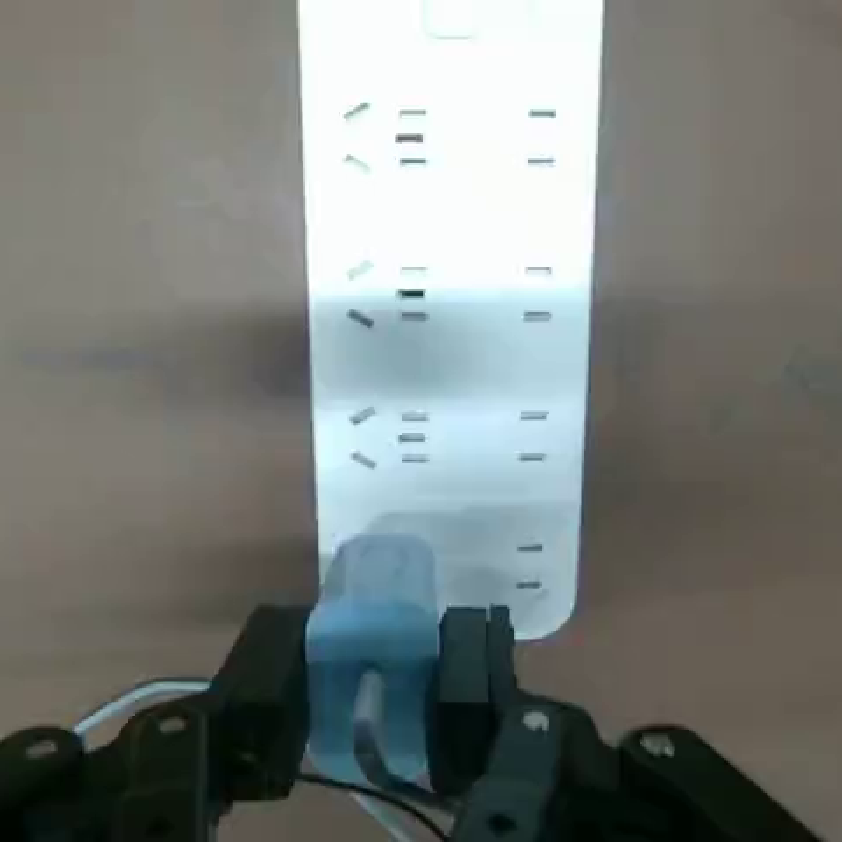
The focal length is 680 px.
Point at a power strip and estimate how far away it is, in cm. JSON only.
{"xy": [453, 314], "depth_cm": 19.3}
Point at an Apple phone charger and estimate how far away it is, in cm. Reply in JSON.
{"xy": [374, 593], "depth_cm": 13.1}
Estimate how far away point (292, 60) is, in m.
0.192
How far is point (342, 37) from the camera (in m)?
0.176
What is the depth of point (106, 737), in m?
0.238
